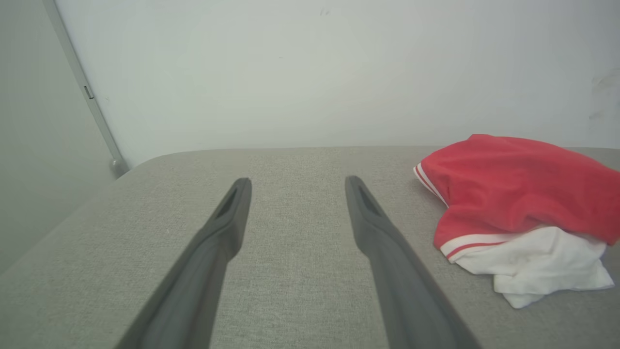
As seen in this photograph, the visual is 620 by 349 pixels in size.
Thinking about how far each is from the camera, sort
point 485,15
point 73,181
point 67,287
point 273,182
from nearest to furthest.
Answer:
point 67,287 < point 273,182 < point 485,15 < point 73,181

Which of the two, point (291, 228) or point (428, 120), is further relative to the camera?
point (428, 120)

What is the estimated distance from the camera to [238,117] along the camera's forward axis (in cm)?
66.5

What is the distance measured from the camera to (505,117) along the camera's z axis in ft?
2.045

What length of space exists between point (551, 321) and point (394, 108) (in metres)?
0.530

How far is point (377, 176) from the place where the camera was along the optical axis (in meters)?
0.368

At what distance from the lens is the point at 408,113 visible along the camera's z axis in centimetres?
63.2

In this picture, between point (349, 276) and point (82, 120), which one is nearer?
point (349, 276)

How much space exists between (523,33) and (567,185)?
0.528 meters

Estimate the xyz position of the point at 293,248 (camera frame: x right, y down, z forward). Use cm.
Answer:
(-1.7, 8.8, 25.2)

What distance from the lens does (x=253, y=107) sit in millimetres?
648

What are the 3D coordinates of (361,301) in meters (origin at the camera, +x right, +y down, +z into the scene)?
(0.045, 0.118, 0.203)

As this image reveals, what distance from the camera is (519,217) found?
217 mm

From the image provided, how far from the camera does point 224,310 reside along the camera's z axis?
0.202m

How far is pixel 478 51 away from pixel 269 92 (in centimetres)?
52.4

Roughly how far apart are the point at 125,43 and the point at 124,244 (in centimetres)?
56.8

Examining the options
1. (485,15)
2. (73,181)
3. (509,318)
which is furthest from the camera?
(73,181)

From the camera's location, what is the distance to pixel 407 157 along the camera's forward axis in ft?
1.400

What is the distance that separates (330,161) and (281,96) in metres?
0.290

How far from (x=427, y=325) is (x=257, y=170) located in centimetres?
37.3

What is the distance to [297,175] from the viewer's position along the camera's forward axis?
0.381 metres

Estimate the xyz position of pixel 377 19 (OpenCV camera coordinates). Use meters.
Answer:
(0.155, -0.335, 0.532)
